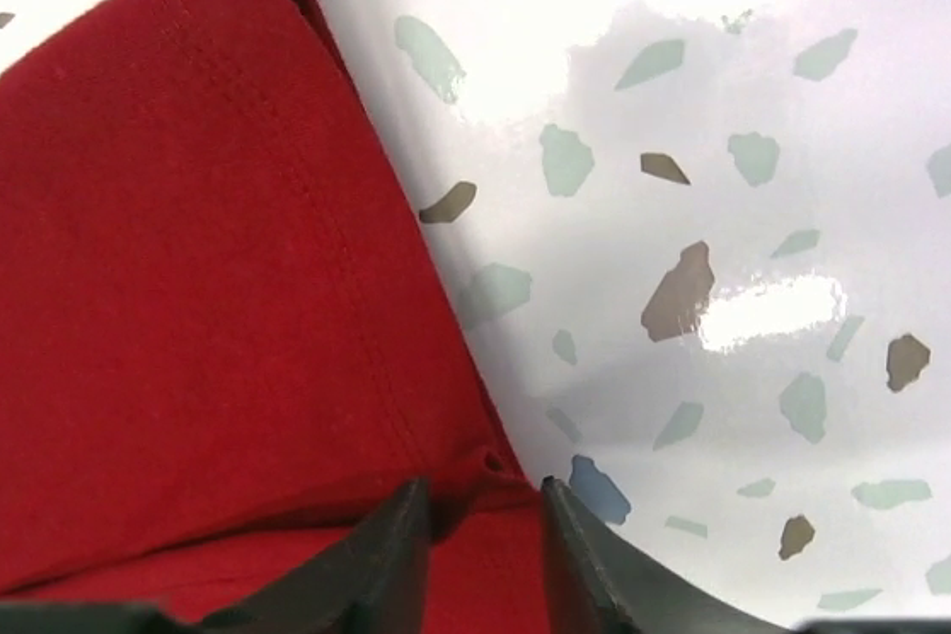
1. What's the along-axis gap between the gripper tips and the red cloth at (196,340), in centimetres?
4.0 cm or so.
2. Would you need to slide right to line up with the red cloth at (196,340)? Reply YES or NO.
NO
